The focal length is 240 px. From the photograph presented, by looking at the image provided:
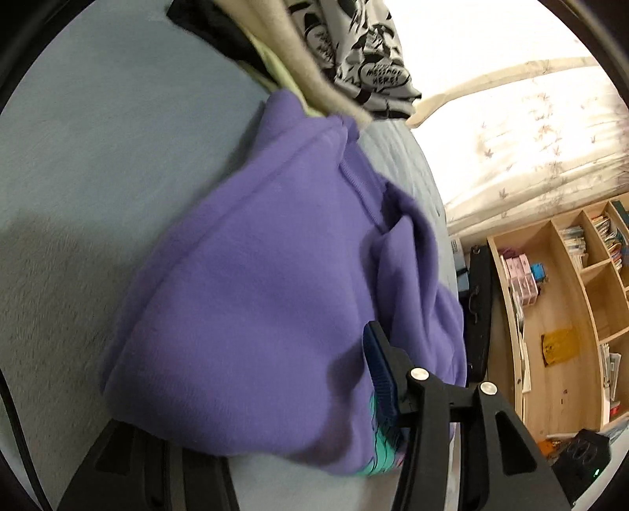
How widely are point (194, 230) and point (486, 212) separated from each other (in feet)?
5.073

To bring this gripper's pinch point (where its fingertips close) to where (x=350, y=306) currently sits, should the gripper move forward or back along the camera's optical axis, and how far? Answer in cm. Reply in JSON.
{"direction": "back", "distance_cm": 2.0}

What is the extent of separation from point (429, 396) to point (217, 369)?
6.6cm

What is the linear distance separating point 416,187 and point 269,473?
68.3 cm

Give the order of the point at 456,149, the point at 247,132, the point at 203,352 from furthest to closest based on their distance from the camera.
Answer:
1. the point at 456,149
2. the point at 247,132
3. the point at 203,352

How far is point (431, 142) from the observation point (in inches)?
40.13

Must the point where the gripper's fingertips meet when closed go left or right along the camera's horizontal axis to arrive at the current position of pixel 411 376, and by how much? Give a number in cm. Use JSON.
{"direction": "right", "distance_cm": 3.5}

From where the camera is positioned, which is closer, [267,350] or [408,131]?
[267,350]

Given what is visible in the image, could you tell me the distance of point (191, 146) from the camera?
0.112 metres

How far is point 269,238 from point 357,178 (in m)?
0.147

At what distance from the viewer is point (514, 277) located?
1020 millimetres

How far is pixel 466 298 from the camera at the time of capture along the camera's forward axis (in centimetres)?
109.9

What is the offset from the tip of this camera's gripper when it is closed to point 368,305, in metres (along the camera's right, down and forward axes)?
(0.038, -0.008, 0.031)

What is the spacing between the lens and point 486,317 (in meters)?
0.960

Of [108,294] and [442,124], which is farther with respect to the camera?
[442,124]

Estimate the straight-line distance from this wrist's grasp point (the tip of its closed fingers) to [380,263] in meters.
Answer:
0.076

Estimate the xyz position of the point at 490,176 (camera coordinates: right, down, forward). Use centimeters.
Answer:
(99.4, -50.7, 101.3)

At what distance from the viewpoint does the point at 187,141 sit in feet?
0.362

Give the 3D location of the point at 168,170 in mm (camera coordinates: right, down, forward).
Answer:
(-72, -48, 98)

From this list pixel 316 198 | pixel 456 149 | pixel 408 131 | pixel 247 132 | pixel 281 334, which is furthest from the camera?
pixel 456 149

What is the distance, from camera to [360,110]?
8.22 inches

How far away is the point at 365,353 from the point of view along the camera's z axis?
0.107m

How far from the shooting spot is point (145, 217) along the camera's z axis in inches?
3.36

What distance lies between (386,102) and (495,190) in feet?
4.220

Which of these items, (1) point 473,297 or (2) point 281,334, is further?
(1) point 473,297

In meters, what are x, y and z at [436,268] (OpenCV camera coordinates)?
(0.107, 0.001, 0.192)

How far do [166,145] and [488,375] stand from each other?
59.28 inches
